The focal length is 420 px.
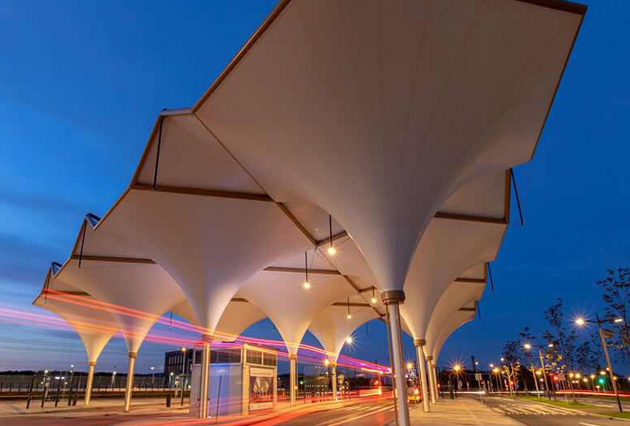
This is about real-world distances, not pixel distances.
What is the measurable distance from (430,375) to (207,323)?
2254 cm

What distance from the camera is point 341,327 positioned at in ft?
144

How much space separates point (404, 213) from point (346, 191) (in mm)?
1761

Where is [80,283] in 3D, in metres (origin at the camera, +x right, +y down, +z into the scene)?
(-15.57, 4.62, 27.36)

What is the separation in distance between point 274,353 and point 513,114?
2401cm

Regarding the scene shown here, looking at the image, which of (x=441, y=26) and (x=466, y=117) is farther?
(x=466, y=117)

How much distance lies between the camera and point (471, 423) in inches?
696

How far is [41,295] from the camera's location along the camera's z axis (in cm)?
3406

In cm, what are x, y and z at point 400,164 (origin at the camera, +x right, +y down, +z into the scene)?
(224, -127, 1113)

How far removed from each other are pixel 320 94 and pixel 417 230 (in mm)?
5297

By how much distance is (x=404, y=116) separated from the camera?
10.0 m

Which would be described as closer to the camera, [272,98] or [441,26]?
[441,26]

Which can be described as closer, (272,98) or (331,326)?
(272,98)

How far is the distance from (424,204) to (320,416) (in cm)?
1678

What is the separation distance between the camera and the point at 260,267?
21.8 meters

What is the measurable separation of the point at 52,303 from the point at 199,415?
22.1m

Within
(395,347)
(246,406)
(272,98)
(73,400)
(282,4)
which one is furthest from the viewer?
(73,400)

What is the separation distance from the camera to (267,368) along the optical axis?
28384 mm

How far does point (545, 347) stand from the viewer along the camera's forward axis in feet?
156

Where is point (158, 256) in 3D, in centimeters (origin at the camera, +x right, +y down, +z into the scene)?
(-773, 211, 2049)

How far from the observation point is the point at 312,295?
31.8 meters

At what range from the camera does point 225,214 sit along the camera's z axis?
1797cm

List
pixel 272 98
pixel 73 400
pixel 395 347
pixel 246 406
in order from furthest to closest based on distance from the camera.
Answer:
pixel 73 400 > pixel 246 406 > pixel 395 347 > pixel 272 98
